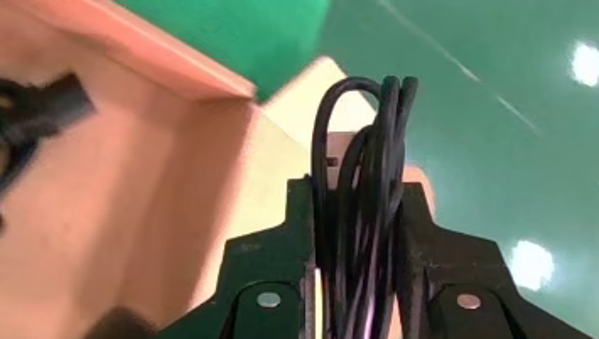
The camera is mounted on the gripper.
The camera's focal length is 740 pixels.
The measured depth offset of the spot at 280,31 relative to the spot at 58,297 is 0.090 m.
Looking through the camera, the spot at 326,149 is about 0.152 m away.
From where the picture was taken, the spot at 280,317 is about 0.106 m away.
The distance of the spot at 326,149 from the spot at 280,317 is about 0.053 m.
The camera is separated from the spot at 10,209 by 0.343 m.
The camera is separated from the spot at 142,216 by 0.389 m.
